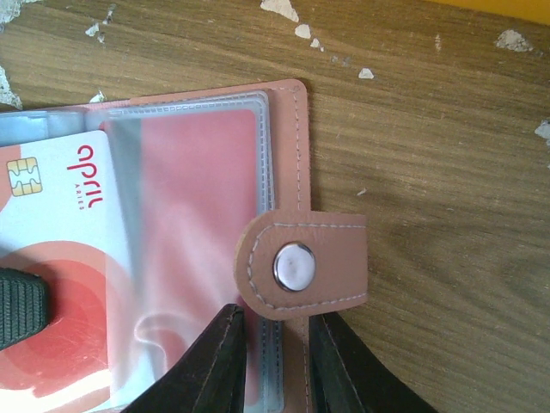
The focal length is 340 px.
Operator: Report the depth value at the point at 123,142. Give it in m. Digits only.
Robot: 0.103
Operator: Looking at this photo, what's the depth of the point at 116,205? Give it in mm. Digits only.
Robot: 103
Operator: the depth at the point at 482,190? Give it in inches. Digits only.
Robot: 3.6
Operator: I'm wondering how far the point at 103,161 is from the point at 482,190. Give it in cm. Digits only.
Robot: 11.1
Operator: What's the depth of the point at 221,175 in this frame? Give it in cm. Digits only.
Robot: 9.8
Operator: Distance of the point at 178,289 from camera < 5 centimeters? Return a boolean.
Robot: false
